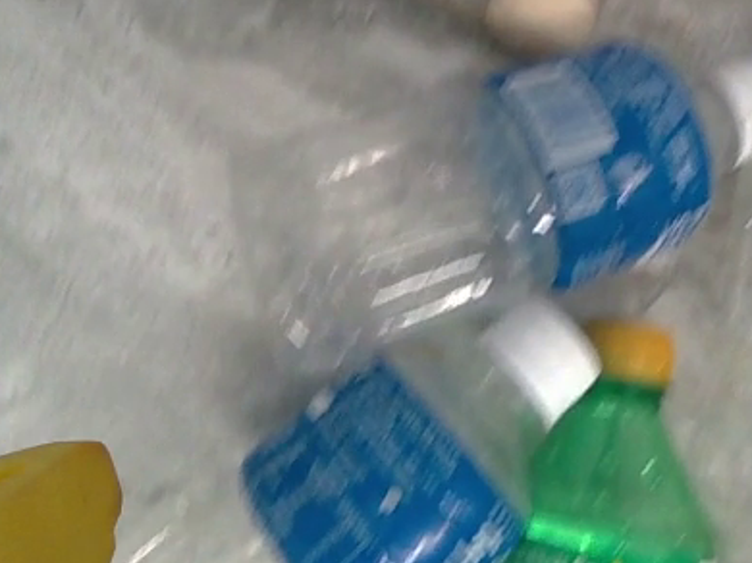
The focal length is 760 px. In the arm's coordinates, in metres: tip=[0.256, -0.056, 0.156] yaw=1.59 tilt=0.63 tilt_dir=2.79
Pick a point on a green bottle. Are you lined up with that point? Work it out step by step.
Green bottle: pixel (598, 506)
Going straight down, the gripper lands at: (393, 393)
Error right in the picture ≈ 0.057 m
Error up in the picture ≈ -0.033 m
Picture right, in the arm's axes = (cos(yaw), sin(yaw)) = (cos(1.59), sin(1.59)) = (-0.019, 1.000)
Picture up, in the arm's axes = (-sin(yaw), cos(yaw)) = (-1.000, -0.019)
Move = error right × picture right + error up × picture up = 0.057 × (-0.019, 1.000) + (-0.033) × (-1.000, -0.019) = (0.032, 0.058) m
New position = tip + move = (0.256, -0.056) + (0.032, 0.058) = (0.288, 0.002) m
Length of the move = √(0.032² + 0.058²) = 0.066 m
Lined up (within 0.02 m)? 0.066 ≥ 0.02, so no
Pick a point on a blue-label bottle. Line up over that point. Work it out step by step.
Blue-label bottle: pixel (598, 168)
Going straight down, the gripper lands at: (393, 393)
Error right in the picture ≈ 0.049 m
Error up in the picture ≈ 0.055 m
Picture right, in the arm's axes = (cos(yaw), sin(yaw)) = (cos(1.59), sin(1.59)) = (-0.019, 1.000)
Picture up, in the arm's axes = (-sin(yaw), cos(yaw)) = (-1.000, -0.019)
Move = error right × picture right + error up × picture up = 0.049 × (-0.019, 1.000) + 0.055 × (-1.000, -0.019) = (-0.056, 0.048) m
New position = tip + move = (0.256, -0.056) + (-0.056, 0.048) = (0.200, -0.008) m
Length of the move = √((-0.056)² + 0.048²) = 0.074 m
Lined up already (within 0.02 m)? 0.074 ≥ 0.02, so no
